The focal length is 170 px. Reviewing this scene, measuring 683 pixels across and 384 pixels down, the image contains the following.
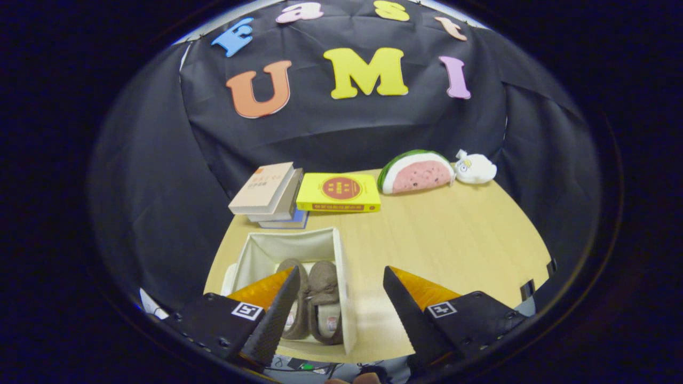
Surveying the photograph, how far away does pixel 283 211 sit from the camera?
496 mm

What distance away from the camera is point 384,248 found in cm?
42.5

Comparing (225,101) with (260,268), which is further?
(225,101)

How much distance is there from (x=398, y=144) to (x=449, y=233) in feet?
1.82

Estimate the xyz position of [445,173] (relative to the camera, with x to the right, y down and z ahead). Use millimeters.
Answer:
(375, -94, 568)

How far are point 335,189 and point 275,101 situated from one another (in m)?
0.55

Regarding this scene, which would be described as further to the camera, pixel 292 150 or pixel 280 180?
pixel 292 150

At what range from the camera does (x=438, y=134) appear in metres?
0.76

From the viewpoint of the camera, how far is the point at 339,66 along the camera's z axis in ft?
1.76

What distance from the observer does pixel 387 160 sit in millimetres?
845

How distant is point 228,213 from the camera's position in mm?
876

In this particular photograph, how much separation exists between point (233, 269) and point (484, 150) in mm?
1435

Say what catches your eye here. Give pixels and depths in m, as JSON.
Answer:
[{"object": "open white fabric storage box", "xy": [256, 249], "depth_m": 0.324}]

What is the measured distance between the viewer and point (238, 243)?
1.564ft

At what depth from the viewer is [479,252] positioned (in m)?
0.34

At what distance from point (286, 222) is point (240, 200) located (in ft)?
0.61

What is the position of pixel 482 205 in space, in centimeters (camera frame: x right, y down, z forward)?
(51.5, 4.8, 49.7)

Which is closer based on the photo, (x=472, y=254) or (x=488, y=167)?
(x=472, y=254)
